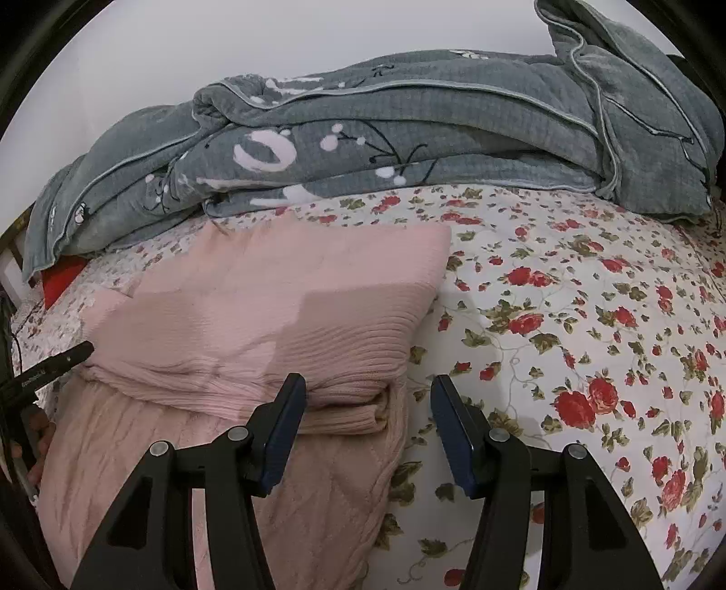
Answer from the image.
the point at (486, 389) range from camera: 0.118 metres
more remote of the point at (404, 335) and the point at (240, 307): the point at (240, 307)
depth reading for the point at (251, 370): 0.130 metres
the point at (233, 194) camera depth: 0.364 metres
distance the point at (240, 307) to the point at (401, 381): 0.122 metres
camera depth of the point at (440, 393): 0.102 metres
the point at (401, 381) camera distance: 0.116 metres
